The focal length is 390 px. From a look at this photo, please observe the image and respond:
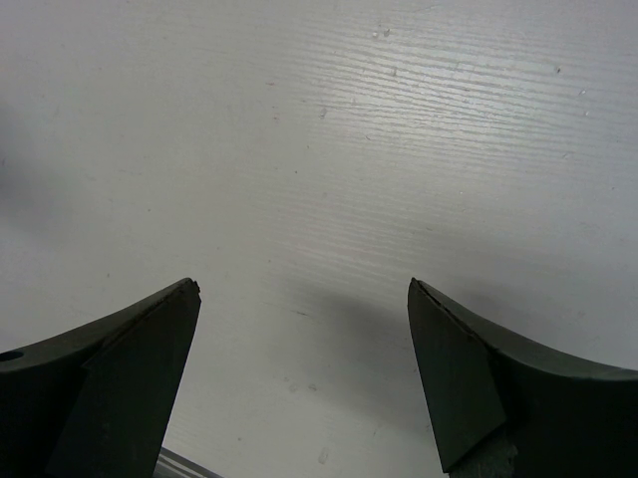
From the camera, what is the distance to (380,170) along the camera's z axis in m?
0.23

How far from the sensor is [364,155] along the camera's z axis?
0.23m

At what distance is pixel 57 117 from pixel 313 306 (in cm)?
25.7

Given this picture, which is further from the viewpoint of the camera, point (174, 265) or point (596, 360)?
point (174, 265)

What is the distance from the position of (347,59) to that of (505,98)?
9.0 cm

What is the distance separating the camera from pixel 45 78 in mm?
308

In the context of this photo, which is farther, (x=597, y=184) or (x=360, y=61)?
(x=360, y=61)

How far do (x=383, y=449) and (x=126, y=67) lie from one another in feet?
1.06

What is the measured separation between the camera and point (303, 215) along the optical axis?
0.824ft

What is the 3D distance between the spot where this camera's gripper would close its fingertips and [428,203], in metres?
0.11

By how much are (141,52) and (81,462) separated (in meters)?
0.28

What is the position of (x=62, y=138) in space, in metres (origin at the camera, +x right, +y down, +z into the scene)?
(-0.208, -0.086, 0.312)

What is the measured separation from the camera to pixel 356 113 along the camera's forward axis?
230mm

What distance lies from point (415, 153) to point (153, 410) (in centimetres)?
18.1

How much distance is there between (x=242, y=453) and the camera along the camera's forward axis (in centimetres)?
29.9

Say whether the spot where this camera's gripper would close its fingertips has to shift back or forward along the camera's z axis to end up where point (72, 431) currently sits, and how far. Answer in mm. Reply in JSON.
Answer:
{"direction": "back", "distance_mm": 76}

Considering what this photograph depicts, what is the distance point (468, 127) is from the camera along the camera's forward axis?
8.30 inches

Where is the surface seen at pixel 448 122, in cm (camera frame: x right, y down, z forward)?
(7.1, -6.7, 21.4)

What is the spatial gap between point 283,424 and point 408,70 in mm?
249

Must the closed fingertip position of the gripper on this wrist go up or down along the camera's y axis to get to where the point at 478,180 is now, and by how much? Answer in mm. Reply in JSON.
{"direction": "up", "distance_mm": 52}

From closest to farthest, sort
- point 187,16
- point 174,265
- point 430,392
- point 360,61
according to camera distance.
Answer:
1. point 430,392
2. point 360,61
3. point 187,16
4. point 174,265

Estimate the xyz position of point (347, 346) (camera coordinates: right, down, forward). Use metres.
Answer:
(0.018, 0.066, 0.255)

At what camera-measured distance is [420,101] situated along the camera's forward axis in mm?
217

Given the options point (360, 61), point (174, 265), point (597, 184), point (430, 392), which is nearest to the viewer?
point (430, 392)

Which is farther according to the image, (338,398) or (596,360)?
(338,398)

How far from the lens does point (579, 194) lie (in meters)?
0.20

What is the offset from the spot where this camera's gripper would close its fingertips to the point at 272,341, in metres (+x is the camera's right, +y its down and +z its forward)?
(-0.026, 0.051, 0.124)
